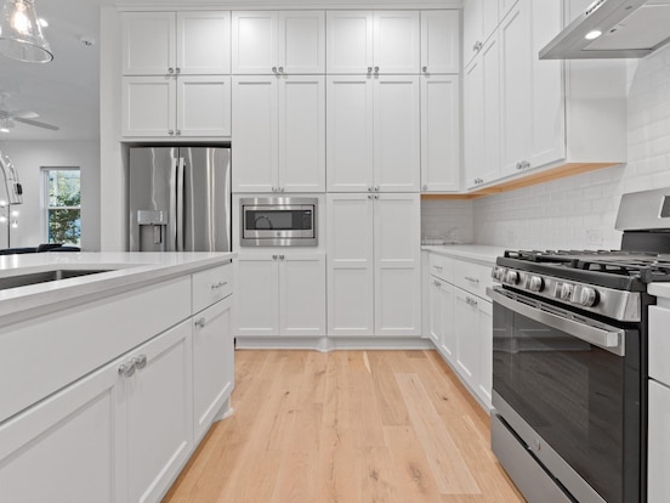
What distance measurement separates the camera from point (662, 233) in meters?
1.57

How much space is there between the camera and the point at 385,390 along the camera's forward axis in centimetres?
262

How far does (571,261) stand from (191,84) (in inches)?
129

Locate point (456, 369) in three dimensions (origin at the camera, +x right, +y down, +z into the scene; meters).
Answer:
(0.80, 0.77, 2.68)

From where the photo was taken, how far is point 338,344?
3563 millimetres

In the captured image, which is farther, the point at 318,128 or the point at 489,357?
the point at 318,128

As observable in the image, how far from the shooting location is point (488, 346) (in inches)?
82.8

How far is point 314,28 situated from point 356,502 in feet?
11.3

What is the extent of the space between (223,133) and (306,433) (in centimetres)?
253

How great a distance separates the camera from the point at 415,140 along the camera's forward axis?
3505mm

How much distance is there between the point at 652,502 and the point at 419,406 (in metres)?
1.49

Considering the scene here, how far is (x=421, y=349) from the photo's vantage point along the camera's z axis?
355 cm

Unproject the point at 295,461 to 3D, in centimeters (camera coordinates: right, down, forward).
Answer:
(-17, 92, 181)

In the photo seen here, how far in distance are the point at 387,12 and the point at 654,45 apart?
231 centimetres

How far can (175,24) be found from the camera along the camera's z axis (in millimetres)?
3492

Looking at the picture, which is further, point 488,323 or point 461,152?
point 461,152

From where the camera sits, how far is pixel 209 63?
3492mm

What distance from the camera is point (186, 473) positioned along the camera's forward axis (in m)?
1.72

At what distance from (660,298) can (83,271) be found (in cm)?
188

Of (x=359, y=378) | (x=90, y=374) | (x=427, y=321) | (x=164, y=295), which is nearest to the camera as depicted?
(x=90, y=374)

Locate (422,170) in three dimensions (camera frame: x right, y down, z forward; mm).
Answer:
(750, -688, 3510)

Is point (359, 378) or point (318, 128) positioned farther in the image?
point (318, 128)

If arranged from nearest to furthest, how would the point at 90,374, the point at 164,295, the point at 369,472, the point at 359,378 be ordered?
1. the point at 90,374
2. the point at 164,295
3. the point at 369,472
4. the point at 359,378
